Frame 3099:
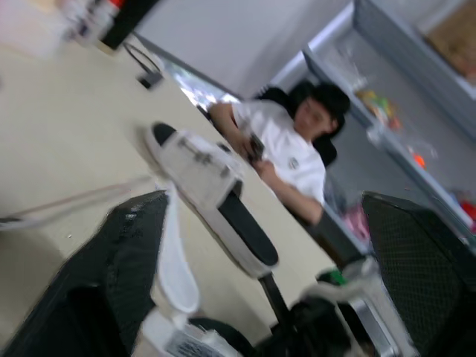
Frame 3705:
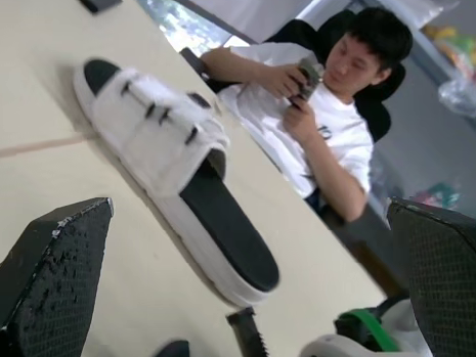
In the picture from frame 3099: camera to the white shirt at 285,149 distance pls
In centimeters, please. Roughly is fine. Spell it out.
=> One hundred twenty-three centimetres.
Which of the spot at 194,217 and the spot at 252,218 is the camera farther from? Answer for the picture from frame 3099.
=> The spot at 252,218.
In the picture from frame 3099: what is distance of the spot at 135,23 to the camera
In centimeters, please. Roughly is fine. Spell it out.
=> Forty-seven centimetres.
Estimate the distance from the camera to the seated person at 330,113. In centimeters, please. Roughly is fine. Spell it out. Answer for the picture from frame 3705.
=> One hundred sixteen centimetres.
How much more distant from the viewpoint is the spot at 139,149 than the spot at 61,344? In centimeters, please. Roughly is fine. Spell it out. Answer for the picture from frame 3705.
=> Twenty-four centimetres.
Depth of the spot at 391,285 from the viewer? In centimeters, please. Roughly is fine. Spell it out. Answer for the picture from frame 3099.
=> Eight centimetres.
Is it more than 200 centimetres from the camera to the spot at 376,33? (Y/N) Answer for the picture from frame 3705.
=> N.
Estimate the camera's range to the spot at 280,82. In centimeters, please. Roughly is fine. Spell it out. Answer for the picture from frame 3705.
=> Ninety-six centimetres.
